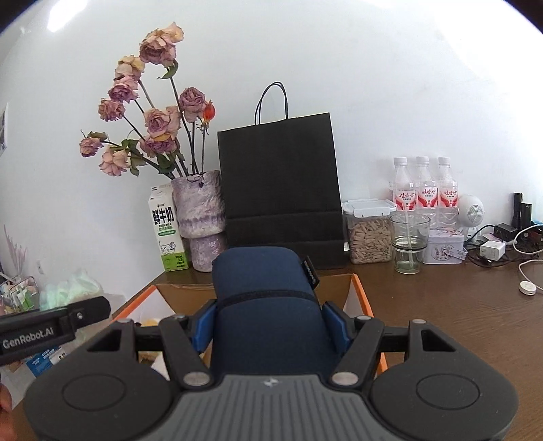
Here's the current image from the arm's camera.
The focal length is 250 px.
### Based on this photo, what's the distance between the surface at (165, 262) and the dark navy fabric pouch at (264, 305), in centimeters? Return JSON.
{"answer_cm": 60.2}

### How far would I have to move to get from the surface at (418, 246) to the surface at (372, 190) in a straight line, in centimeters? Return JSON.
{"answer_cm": 19.5}

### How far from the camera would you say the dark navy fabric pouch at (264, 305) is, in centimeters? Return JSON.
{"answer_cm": 12.0}

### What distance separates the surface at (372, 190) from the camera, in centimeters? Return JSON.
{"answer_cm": 57.8}

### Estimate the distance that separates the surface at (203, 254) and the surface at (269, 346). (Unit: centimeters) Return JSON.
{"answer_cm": 53.4}

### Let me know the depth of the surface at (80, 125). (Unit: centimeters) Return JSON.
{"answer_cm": 67.8}

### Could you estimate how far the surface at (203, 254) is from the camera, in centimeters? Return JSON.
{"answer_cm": 60.9}

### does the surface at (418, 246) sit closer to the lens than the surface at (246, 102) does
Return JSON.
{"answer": true}

